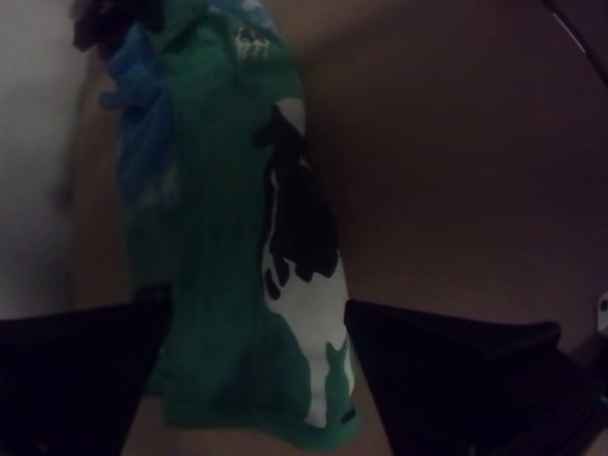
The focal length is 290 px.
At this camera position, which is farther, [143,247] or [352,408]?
[143,247]

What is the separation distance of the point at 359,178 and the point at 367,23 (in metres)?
0.155

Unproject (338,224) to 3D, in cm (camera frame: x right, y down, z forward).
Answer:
(2.5, -0.3, 21.0)

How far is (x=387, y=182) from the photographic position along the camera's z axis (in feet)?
0.651

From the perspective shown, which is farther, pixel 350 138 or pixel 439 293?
pixel 350 138

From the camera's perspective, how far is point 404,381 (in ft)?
0.234

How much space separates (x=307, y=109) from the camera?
0.233 meters

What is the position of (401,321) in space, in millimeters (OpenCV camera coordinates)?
(27, 25, 74)

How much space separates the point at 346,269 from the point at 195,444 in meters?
0.249

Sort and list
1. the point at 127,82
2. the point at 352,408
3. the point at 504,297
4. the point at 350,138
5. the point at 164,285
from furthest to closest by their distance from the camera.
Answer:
the point at 127,82, the point at 164,285, the point at 350,138, the point at 352,408, the point at 504,297

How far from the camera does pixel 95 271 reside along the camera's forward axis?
349mm

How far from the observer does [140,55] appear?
305 mm

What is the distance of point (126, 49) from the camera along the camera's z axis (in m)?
0.308

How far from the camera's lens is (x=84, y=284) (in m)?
0.362

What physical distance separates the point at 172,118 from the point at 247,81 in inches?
4.42

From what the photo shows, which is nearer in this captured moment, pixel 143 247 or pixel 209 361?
pixel 209 361

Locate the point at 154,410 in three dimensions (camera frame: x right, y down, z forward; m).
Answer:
(-0.171, 0.222, 0.264)

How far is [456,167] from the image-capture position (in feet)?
0.586

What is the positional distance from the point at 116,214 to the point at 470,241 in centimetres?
40.3

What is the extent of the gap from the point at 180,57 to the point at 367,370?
1.183 ft

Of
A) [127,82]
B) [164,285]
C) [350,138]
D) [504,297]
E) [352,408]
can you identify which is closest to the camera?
[504,297]

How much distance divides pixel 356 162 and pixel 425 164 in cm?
5.1

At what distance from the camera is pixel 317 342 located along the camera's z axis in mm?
169
